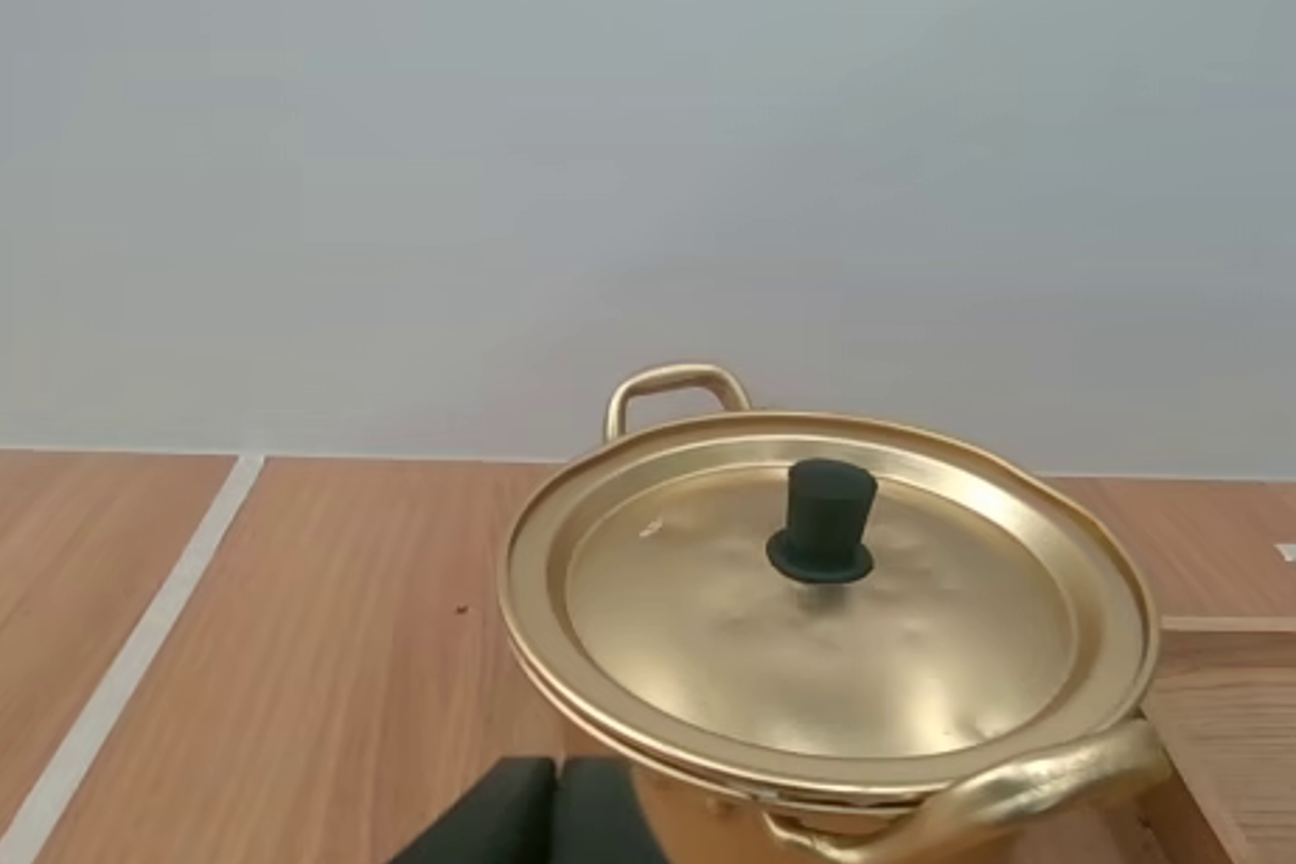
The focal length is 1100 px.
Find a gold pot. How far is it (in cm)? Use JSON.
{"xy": [871, 655], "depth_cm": 25.8}
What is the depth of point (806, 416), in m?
0.358
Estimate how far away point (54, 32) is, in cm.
39.2
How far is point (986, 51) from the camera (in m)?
0.409
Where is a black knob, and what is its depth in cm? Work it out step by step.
Position in the image: (820, 551)
Opposite edges: (817, 583), (826, 462)
Span in the image = √((826 - 817)² + (583 - 462)²) = 121 px
True span ≈ 3.1 cm
Depth = focal length · true span / span in the image = 1100 · 3.1 / 121 = 28.2 cm
